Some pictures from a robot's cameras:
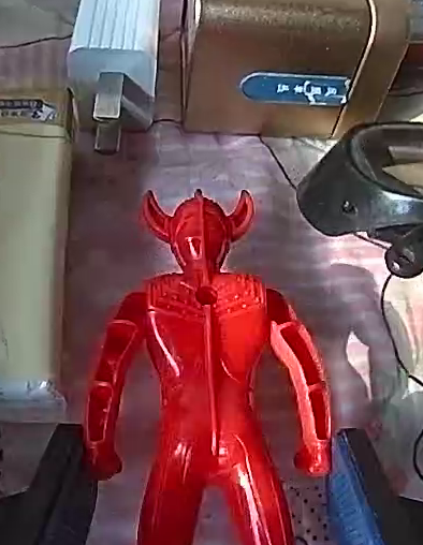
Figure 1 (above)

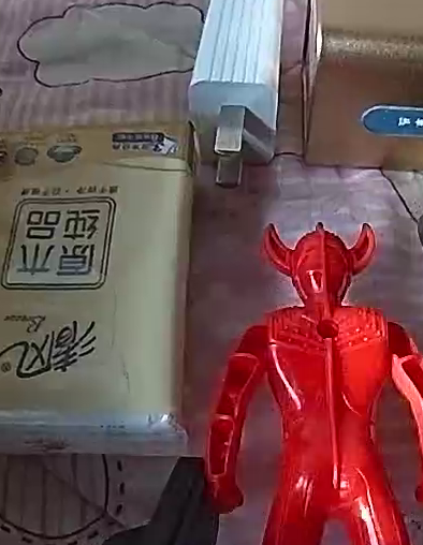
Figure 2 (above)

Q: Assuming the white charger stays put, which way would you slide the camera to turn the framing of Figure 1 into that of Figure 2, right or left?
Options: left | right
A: left
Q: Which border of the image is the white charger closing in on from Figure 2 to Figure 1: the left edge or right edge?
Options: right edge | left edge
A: left edge
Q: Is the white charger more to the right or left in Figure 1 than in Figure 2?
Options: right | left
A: left
